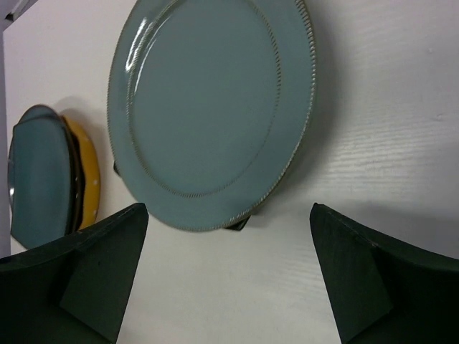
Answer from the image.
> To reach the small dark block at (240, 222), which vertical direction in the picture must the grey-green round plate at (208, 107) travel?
Down
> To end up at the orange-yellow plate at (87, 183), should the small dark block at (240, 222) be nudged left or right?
Left
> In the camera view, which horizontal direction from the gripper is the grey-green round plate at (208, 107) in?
Left
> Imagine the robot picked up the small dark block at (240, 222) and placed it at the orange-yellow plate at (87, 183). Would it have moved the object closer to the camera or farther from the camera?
Farther
